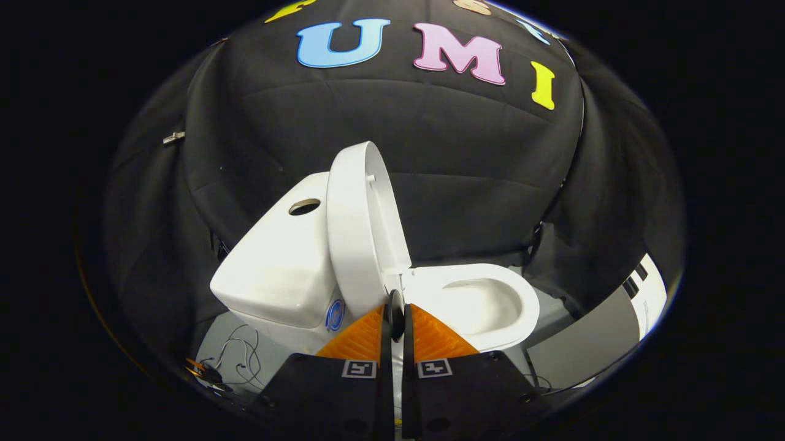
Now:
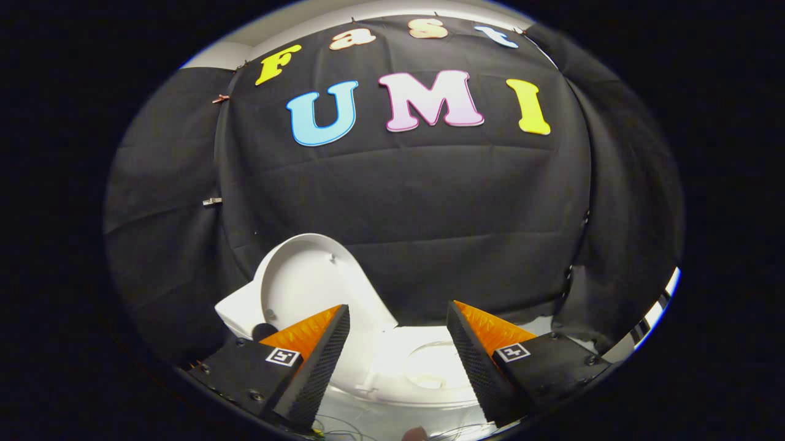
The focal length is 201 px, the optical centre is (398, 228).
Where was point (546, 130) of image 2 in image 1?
[551, 106]
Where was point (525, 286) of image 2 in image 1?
[504, 234]
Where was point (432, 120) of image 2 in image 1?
[460, 69]
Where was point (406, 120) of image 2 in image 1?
[435, 62]
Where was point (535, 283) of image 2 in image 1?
[512, 232]
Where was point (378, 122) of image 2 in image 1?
[404, 58]
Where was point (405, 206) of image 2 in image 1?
[415, 140]
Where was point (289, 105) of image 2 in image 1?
[301, 32]
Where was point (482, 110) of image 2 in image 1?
[505, 75]
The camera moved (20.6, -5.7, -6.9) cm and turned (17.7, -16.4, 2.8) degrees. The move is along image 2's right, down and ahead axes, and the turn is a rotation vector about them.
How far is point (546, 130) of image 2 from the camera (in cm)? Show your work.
Same point in image 1: (551, 106)
Lens distortion: too large to triangulate
Depth by eye ≈ 55.2 cm
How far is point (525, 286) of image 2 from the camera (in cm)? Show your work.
Same point in image 1: (504, 234)
Lens distortion: too large to triangulate
Depth by eye ≈ 78.3 cm
